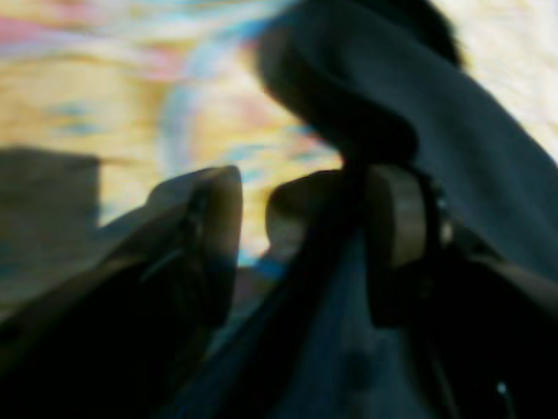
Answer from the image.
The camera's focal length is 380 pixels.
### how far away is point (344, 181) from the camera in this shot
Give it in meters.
0.122

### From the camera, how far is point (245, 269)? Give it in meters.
0.120

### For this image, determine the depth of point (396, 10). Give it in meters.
0.133

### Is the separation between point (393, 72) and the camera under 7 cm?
no

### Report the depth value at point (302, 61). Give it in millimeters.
121

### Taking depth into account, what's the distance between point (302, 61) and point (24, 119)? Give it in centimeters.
7.9

